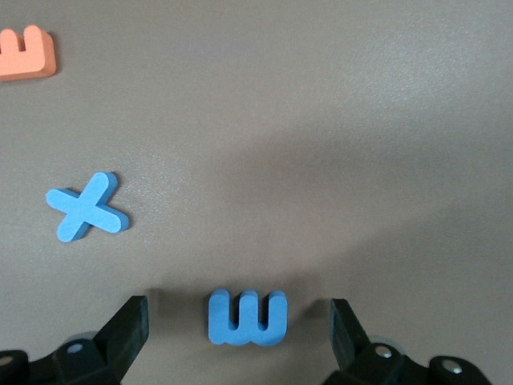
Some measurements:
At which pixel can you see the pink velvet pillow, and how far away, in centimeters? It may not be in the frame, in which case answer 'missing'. missing
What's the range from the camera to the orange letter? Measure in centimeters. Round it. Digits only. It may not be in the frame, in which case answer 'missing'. 14
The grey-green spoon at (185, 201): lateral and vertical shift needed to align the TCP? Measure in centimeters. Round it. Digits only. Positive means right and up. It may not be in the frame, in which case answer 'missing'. missing
